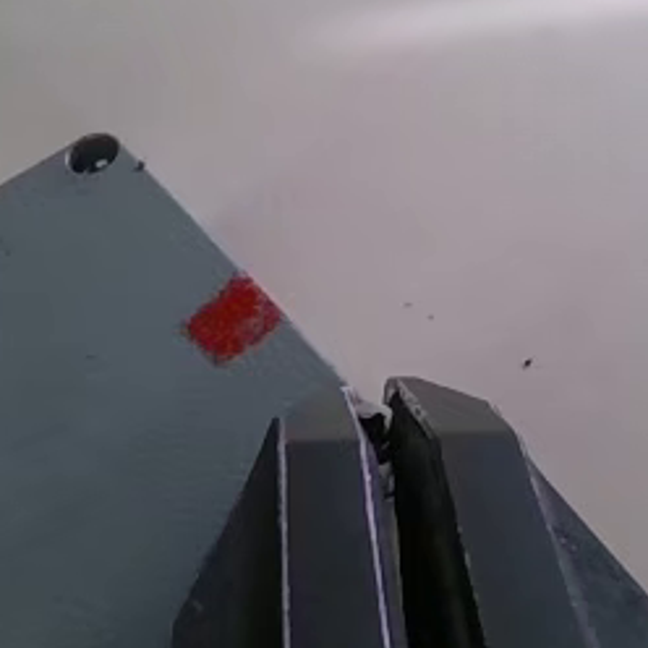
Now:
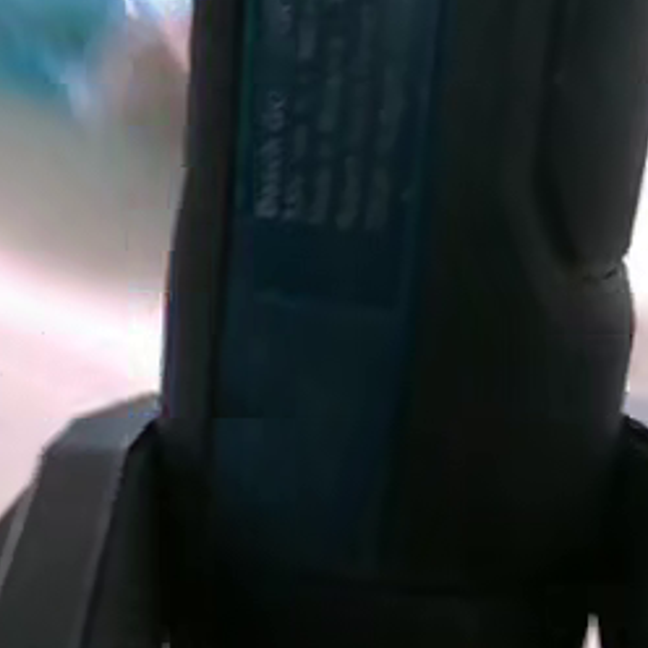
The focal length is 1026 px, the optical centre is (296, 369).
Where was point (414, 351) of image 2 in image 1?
moved
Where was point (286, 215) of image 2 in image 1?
moved
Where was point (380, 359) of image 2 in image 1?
moved
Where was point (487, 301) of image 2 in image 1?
moved
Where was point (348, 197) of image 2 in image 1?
moved
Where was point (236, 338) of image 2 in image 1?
moved
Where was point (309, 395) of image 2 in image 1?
moved
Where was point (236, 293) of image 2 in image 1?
moved
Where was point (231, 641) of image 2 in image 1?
on the gripper
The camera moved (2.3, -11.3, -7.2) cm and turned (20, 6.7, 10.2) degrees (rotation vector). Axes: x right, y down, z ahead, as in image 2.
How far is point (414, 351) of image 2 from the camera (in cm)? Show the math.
In image 1: it moved, so can't triangulate
Depth by eye ≈ 7.0 cm
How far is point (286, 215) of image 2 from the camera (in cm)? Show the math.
In image 1: it moved, so can't triangulate
Depth by eye ≈ 7.0 cm
